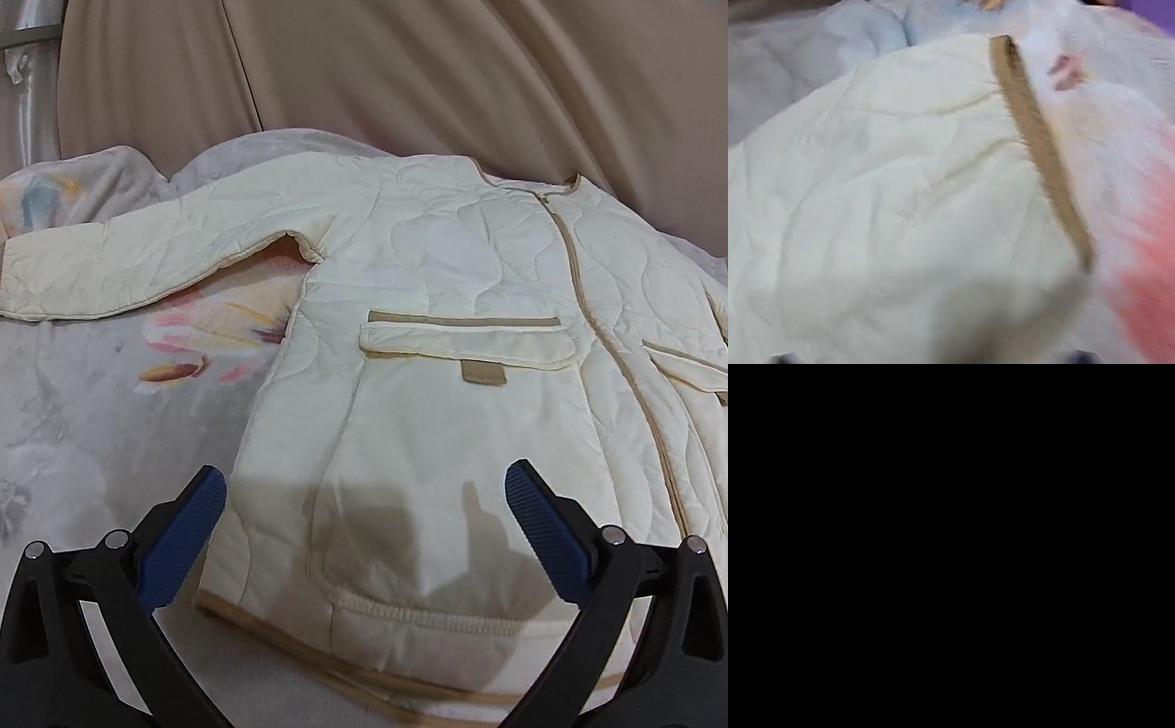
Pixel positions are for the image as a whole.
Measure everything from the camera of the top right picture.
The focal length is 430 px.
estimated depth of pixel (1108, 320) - 92 millimeters
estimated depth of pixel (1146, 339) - 86 millimeters
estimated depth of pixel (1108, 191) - 112 millimeters
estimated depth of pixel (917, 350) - 101 millimeters
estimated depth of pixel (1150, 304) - 90 millimeters
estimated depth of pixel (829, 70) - 201 millimeters
